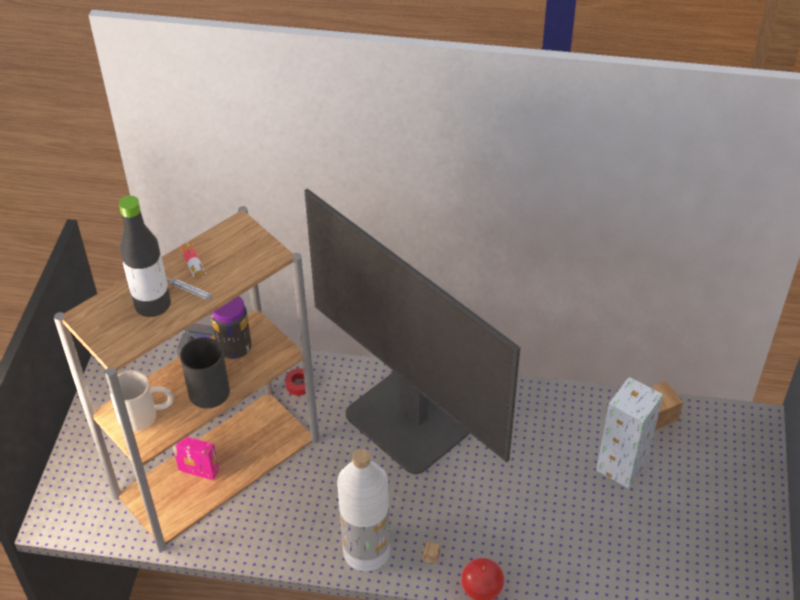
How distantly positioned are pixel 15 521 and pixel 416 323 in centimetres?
84.8

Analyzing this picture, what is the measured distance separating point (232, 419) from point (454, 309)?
2.072 ft

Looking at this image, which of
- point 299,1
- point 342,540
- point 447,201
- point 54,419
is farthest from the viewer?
point 299,1

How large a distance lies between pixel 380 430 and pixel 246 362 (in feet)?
1.18

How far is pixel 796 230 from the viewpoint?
266.8 cm

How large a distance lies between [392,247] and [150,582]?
1.08 meters

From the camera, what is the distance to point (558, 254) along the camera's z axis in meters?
2.83

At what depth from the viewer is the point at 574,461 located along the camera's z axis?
8.280ft

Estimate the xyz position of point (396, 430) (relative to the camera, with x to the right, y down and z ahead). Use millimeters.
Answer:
(-7, 263, 2565)

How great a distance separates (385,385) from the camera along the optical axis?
2641mm

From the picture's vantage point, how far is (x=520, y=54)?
244.3cm

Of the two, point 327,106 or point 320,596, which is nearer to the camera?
point 327,106

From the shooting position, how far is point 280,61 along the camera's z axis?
2.55 m

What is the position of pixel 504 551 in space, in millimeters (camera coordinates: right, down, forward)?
(196, 472, 2391)

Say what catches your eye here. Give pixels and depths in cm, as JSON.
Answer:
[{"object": "jar", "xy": [232, 328], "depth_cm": 228.3}, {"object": "bottle", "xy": [142, 262], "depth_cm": 197.8}]

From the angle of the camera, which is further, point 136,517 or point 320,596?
point 320,596

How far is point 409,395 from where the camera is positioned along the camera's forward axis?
252.9 centimetres

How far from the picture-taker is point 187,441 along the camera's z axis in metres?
2.44
